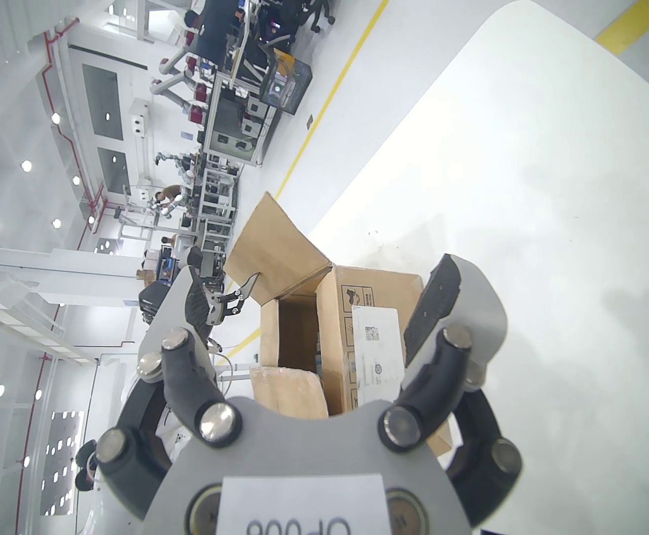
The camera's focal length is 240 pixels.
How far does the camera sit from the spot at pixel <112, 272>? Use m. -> I'd say 4.882 m.
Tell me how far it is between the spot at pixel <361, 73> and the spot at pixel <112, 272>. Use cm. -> Roughly 575.8 cm in a straight line.
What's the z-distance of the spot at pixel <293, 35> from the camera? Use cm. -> Estimated at 311.5 cm.
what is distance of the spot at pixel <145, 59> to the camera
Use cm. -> Roughly 438.2 cm.
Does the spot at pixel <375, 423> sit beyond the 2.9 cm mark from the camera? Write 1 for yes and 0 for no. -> 1
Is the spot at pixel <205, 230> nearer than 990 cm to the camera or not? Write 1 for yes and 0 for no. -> 1
